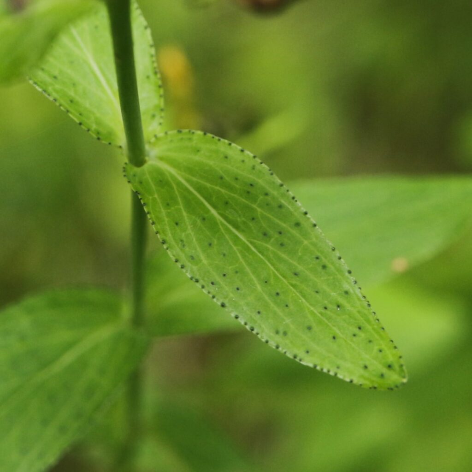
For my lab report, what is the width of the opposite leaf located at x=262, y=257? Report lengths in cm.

about 1.0 centimeters

